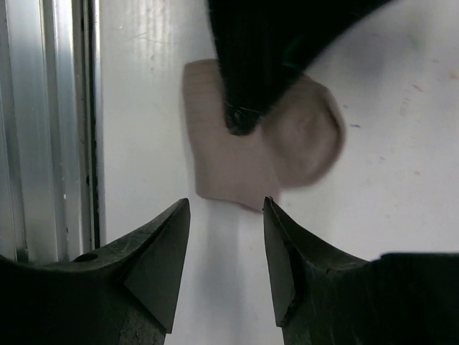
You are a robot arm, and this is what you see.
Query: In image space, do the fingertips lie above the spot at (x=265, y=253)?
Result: Yes.
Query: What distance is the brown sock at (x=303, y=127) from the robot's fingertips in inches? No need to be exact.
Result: Distance from the fingertips to the brown sock at (x=303, y=127): 4 in.
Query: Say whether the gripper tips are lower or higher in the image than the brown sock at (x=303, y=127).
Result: The gripper tips are lower in the image.
